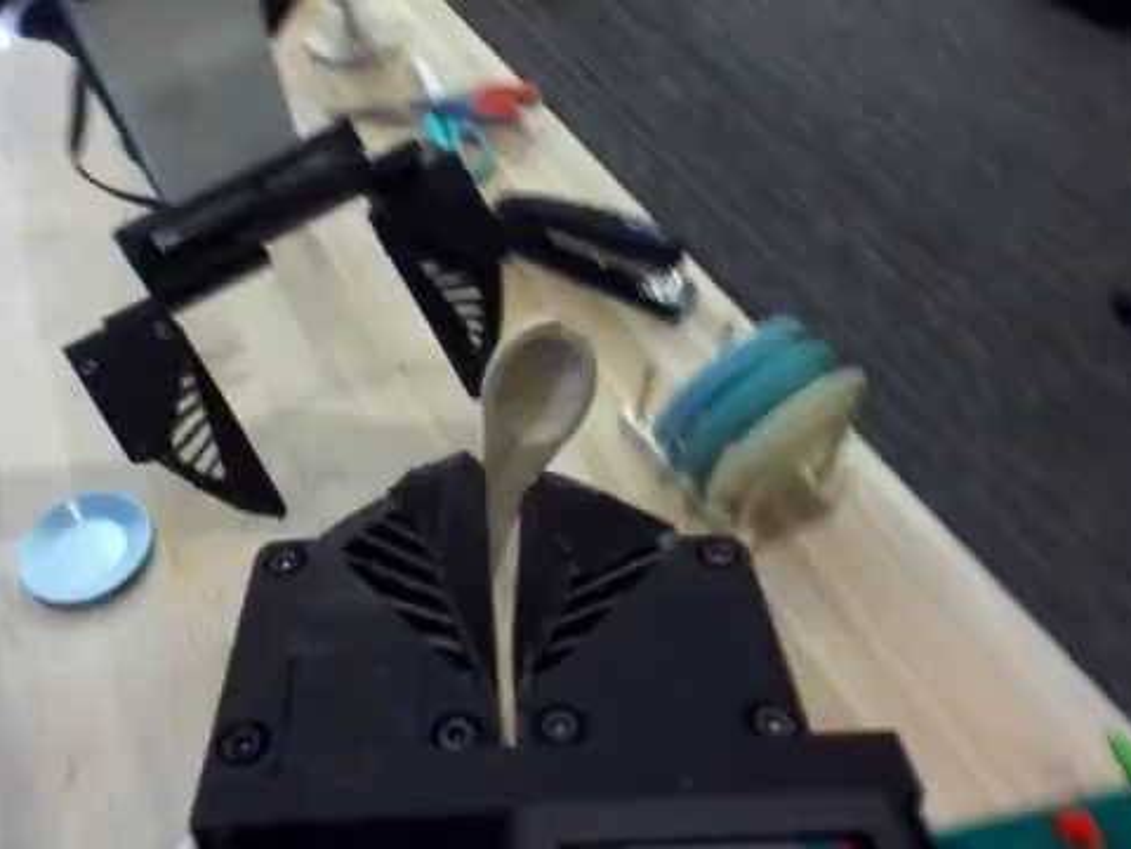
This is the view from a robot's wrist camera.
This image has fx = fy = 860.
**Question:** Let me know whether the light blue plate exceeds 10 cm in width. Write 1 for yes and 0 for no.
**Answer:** 0

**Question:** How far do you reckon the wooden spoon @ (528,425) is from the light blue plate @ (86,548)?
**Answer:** 42.5 cm

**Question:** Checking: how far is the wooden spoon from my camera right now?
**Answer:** 20.2 cm

